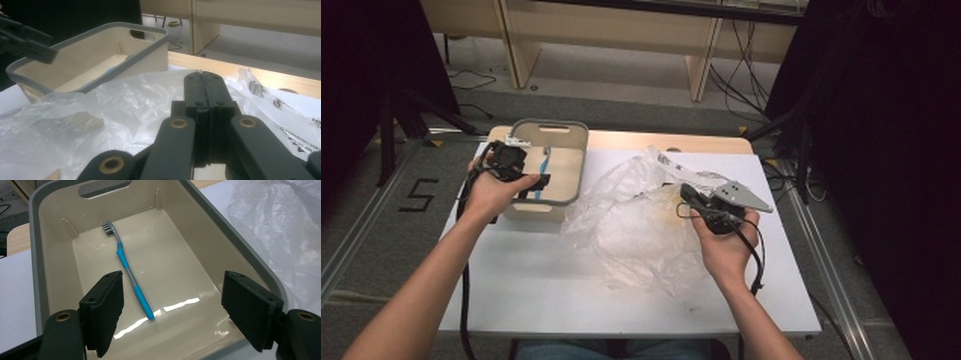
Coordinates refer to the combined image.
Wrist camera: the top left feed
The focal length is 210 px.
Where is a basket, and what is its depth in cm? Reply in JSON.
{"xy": [143, 61], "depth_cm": 39.2}
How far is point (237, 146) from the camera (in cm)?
6.6
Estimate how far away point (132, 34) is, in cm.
53.2
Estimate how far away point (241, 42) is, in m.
2.21
